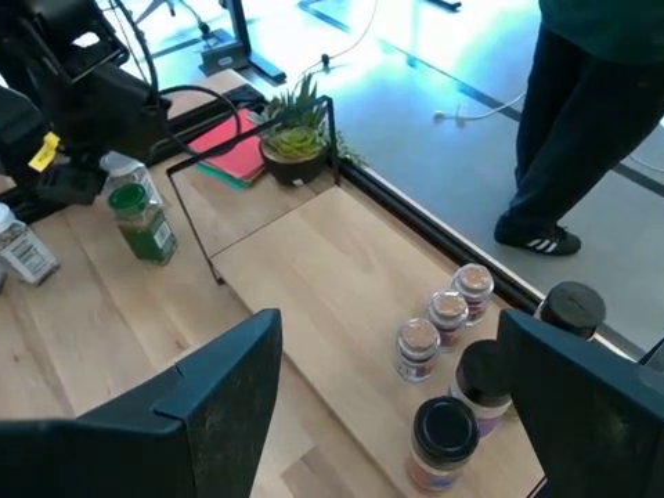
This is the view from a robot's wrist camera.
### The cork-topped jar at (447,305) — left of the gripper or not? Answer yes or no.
No.

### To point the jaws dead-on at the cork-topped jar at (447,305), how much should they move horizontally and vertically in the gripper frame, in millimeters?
79 to the right and 138 down

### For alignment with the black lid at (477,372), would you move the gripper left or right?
right

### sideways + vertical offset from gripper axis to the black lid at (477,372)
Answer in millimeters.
80 to the right and 139 down

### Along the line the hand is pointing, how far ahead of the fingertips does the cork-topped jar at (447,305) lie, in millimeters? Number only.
276

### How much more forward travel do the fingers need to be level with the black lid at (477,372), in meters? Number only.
0.174

